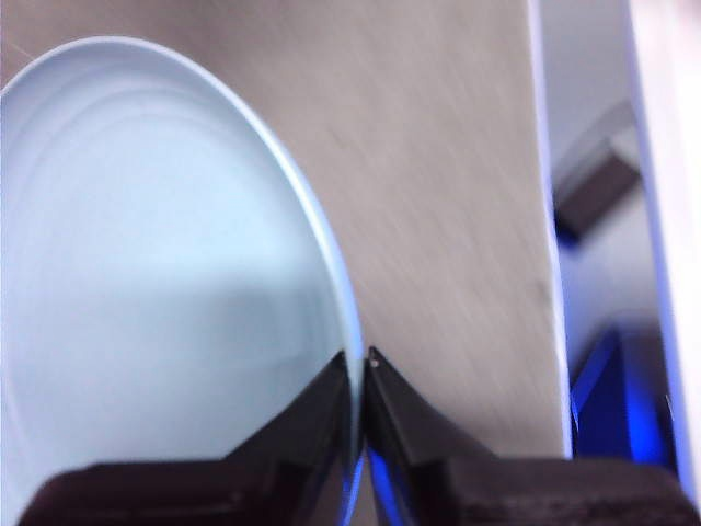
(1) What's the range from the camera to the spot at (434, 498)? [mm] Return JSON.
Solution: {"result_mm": 60}
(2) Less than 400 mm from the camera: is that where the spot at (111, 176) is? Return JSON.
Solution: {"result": true}
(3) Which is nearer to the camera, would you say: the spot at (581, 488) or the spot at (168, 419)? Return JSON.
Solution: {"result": "spot at (581, 488)"}
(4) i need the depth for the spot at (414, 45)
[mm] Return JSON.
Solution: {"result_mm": 324}
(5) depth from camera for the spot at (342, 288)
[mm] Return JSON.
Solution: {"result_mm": 128}
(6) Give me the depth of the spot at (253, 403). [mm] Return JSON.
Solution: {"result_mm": 163}
